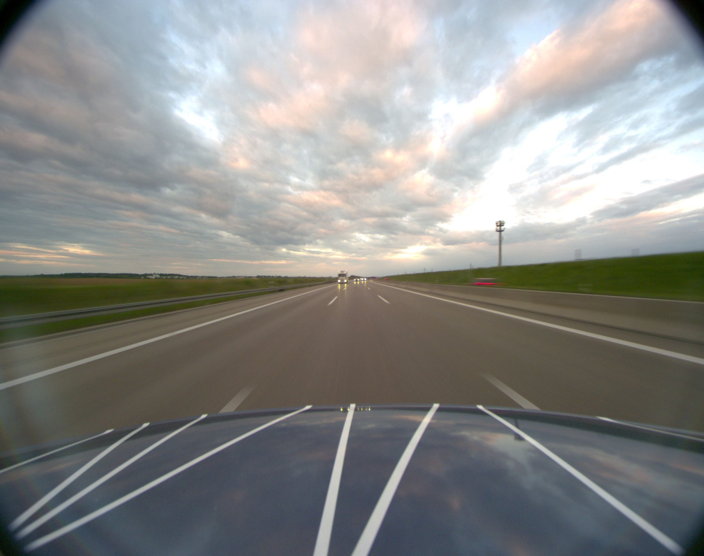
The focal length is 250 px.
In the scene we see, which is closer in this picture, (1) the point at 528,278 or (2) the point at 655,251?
(2) the point at 655,251

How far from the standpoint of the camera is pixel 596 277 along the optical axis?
3050 centimetres

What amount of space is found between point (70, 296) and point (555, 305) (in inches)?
765

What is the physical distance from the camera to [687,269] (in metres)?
23.0

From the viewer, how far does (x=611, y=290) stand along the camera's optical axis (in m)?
25.2

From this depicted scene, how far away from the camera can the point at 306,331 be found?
7811mm

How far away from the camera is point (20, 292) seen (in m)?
9.05

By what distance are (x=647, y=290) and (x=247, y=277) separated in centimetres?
4178

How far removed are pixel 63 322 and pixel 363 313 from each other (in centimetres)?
996

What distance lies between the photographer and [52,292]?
33.8 feet

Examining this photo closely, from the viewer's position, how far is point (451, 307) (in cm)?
1244

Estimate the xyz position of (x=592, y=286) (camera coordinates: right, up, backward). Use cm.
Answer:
(2836, -68, -2929)

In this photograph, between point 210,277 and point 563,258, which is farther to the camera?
point 563,258

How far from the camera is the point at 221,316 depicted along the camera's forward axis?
38.3 ft

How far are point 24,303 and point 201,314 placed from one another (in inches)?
219

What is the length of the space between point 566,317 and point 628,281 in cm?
2913

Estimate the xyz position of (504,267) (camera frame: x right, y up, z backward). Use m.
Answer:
(33.36, 2.91, -54.51)

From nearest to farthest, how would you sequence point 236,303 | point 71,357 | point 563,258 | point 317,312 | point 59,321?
point 71,357 → point 59,321 → point 317,312 → point 236,303 → point 563,258

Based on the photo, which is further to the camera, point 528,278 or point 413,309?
point 528,278

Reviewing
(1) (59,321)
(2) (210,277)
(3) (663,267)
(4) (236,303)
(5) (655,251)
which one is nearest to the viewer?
(1) (59,321)

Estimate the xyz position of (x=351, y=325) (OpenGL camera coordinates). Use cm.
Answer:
(-6, -155, -861)

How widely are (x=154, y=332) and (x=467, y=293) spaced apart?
15348 millimetres

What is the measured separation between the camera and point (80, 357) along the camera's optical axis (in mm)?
5729
